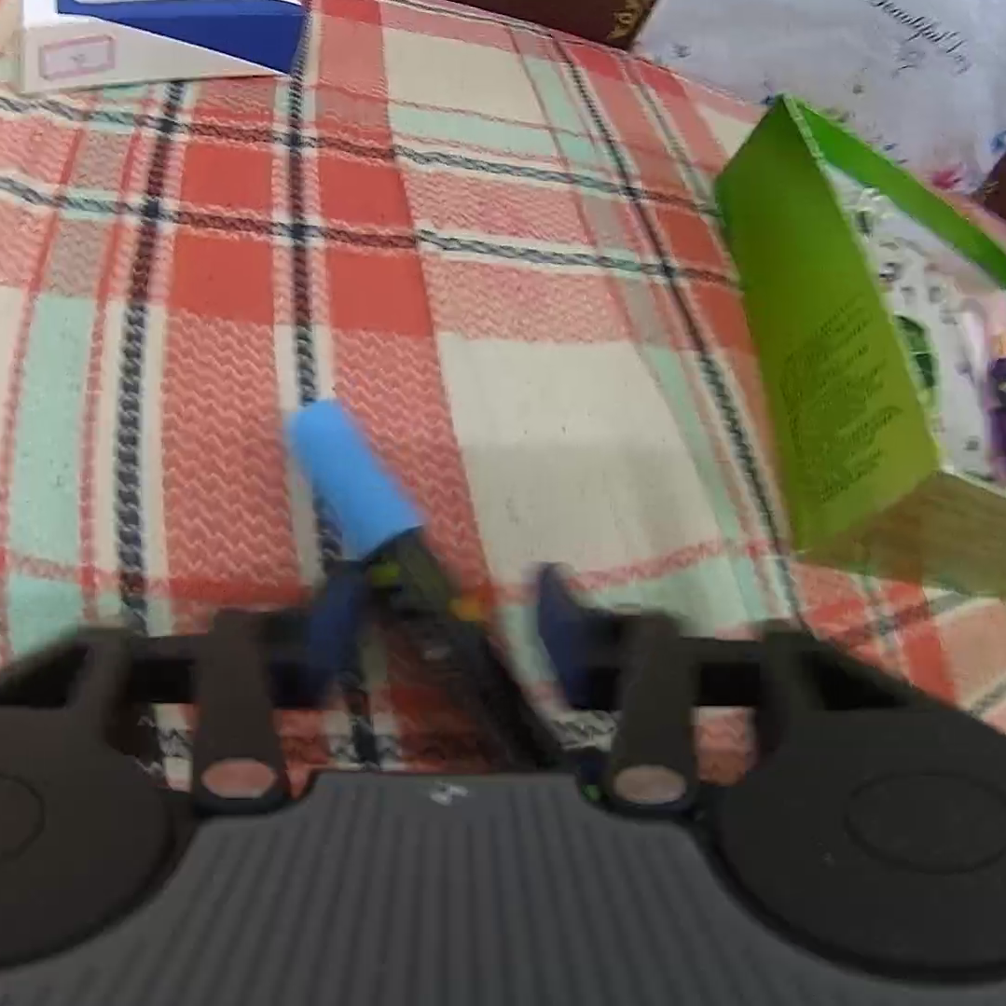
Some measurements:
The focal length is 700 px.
Operator: Someone directly in front of the camera, looking back at it, wants to face the plaid cloth at <88, 338>. Should they turn right or left?
1) left
2) right
Robot: 2) right
Operator: After a left-right mirror of this image, would the part of the plaid cloth at <88, 338> sit in the right or left half?
1) right
2) left
Robot: 1) right
